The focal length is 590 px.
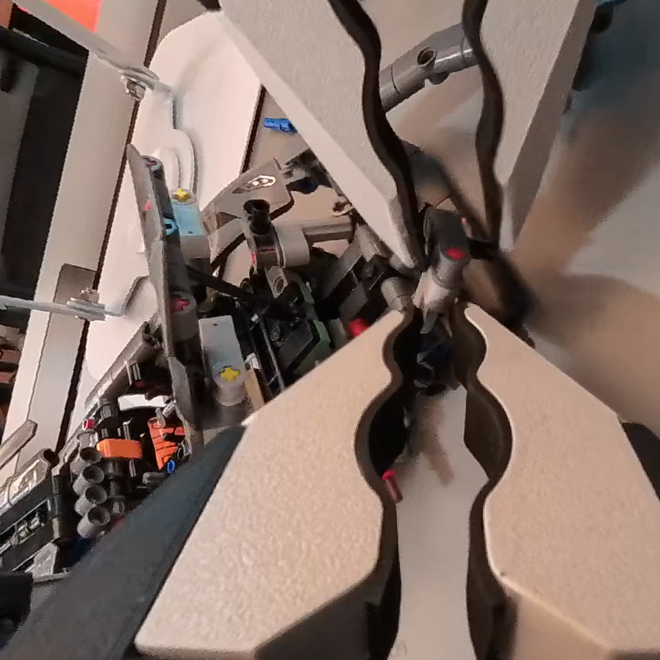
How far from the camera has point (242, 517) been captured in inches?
3.16

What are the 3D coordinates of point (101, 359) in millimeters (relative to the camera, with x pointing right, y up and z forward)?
(-138, -23, 411)

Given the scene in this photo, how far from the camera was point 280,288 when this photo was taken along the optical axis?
18.2 centimetres

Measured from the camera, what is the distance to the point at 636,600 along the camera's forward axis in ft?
0.197

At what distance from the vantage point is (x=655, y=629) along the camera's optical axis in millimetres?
57

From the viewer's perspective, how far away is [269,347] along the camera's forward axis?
0.591ft

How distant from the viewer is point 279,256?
0.183 metres

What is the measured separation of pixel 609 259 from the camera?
0.454 feet

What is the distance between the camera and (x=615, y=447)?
82 mm

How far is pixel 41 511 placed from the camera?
0.730ft
